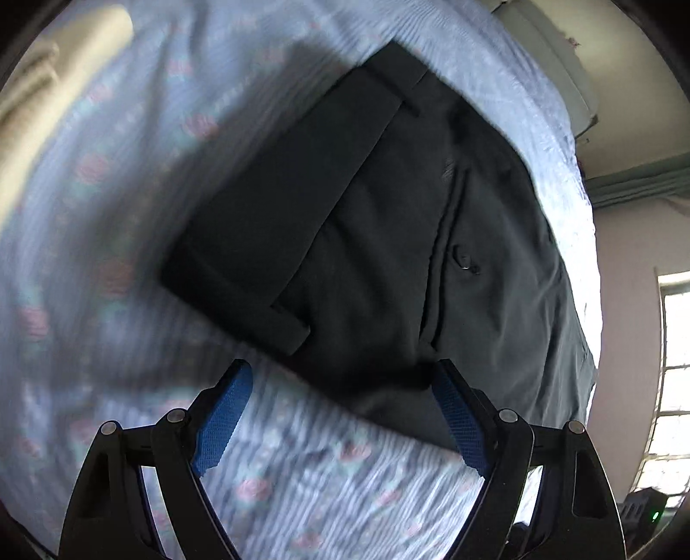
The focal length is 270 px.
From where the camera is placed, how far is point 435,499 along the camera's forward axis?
0.17 m

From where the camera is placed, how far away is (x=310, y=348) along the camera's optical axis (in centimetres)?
12.0

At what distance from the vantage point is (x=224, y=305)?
0.336 feet

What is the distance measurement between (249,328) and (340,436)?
3.24 inches

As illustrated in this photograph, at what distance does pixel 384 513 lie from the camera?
14.5 cm

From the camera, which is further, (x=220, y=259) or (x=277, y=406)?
(x=277, y=406)

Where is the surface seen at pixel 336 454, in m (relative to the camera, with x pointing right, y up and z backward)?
(-0.003, -0.094, -0.133)

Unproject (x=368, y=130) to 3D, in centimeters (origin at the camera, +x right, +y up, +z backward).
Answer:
(1.6, 9.8, -14.0)

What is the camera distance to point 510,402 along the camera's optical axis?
18.4 cm

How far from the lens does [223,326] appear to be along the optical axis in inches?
4.24

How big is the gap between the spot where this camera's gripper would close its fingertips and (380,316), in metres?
0.03

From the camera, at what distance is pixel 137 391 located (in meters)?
0.09

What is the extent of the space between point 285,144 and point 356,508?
22.9cm

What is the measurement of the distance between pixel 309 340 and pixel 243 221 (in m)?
0.06

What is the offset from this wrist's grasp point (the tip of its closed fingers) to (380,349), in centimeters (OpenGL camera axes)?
(2.0, 0.6, -0.1)

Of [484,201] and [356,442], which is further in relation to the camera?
[484,201]

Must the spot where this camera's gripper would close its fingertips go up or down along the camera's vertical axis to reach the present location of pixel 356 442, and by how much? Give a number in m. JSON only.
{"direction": "down", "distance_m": 0.055}

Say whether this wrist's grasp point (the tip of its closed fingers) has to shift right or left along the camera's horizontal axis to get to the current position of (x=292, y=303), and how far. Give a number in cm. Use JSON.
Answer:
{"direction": "left", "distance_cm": 2.2}

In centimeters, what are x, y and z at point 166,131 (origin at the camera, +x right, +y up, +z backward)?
(-9.6, 8.8, -10.2)

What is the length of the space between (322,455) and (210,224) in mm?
133

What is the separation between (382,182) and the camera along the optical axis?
142mm

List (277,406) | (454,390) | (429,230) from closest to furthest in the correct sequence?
(454,390) < (277,406) < (429,230)

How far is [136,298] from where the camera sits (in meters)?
0.10

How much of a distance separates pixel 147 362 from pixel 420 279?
0.487 ft

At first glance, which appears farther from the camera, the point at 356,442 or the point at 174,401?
the point at 356,442

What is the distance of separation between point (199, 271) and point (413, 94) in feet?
0.65

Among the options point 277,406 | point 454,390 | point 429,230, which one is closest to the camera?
point 454,390
